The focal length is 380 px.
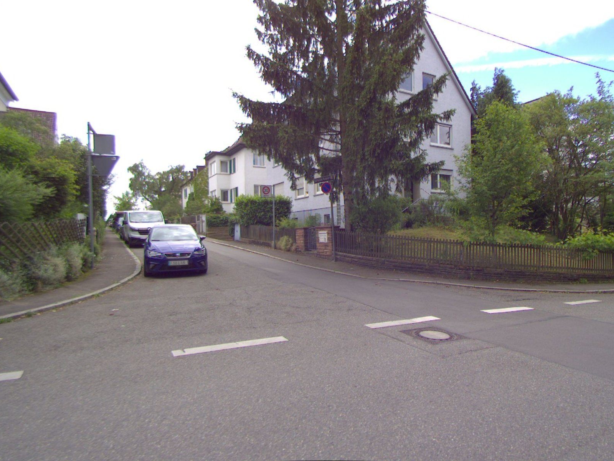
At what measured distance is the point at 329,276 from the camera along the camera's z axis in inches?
436

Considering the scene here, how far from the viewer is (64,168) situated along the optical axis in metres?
11.7

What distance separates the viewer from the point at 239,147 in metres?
36.9

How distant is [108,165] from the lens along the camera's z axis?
12.0 meters

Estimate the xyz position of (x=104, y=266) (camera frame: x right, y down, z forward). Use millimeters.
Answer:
(-5953, 1023, 11557)

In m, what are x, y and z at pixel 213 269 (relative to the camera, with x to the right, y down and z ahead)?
(-2.80, 1.15, 11.60)

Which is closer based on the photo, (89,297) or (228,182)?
(89,297)

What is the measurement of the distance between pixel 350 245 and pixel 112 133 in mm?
8736

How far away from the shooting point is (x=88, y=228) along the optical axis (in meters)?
13.6

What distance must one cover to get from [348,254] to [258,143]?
504 cm

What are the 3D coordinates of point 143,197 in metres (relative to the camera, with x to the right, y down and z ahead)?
(-29.12, -5.62, 69.77)

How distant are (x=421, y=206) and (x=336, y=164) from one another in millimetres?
6078

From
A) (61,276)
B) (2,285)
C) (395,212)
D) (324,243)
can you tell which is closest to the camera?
(2,285)

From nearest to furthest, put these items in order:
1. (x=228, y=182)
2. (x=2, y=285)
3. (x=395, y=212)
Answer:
1. (x=2, y=285)
2. (x=395, y=212)
3. (x=228, y=182)

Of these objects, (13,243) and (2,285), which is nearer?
(2,285)

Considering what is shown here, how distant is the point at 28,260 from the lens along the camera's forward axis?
8395mm

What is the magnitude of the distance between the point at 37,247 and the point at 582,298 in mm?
12762

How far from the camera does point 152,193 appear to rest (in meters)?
68.5

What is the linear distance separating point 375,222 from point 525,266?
17.2 ft

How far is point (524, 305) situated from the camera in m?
7.90

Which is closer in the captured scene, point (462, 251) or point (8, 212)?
point (8, 212)

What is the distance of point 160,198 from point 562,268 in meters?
57.0

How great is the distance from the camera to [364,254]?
1352cm
